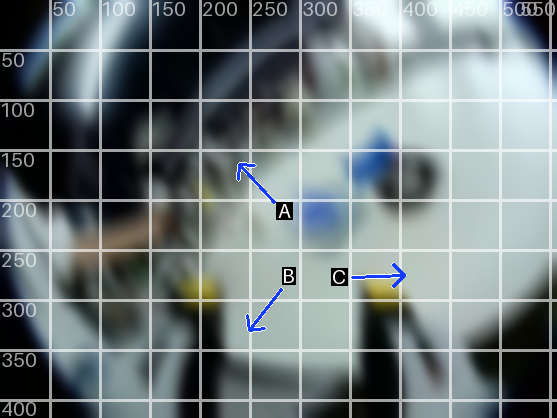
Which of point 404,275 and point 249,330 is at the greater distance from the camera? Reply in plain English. Point 249,330 is farther.
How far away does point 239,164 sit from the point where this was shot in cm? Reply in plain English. Depth: 326.4 cm.
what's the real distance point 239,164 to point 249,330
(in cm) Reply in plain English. They're about 325.2 cm apart.
